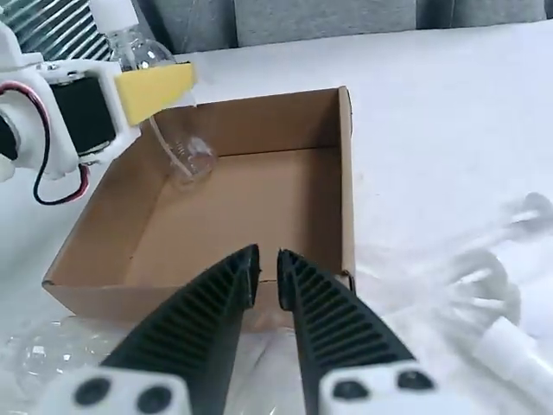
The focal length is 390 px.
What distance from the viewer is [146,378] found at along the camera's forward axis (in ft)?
0.246

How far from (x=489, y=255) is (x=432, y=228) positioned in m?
0.041

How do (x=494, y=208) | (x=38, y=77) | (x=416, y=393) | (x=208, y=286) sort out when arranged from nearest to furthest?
(x=416, y=393) < (x=208, y=286) < (x=38, y=77) < (x=494, y=208)

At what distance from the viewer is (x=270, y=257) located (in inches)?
9.78

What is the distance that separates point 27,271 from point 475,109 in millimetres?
366

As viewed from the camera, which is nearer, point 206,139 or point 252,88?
point 206,139

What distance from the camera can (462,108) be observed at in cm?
32.1

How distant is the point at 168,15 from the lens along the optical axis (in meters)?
0.458

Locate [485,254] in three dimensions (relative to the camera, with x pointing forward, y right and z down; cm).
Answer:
(21.5, 10.9, 2.6)

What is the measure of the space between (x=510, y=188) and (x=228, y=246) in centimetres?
18.9

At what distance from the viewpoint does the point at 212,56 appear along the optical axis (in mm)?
459

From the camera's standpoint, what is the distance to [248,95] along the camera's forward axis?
390 millimetres

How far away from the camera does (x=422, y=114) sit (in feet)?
1.066

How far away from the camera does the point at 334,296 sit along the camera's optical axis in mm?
109

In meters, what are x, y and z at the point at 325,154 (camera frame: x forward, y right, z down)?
(0.305, 0.031, -0.042)

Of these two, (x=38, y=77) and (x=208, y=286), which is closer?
(x=208, y=286)
